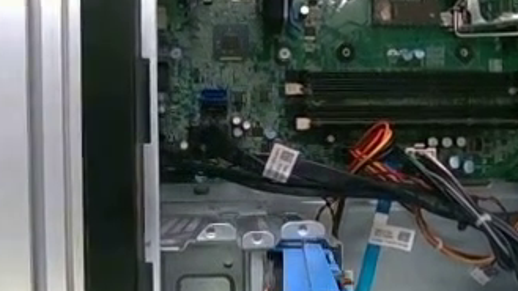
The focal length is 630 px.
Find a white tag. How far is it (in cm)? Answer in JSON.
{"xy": [395, 236], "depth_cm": 35.1}
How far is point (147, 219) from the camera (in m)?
0.234
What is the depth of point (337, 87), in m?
0.382
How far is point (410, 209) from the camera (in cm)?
35.7
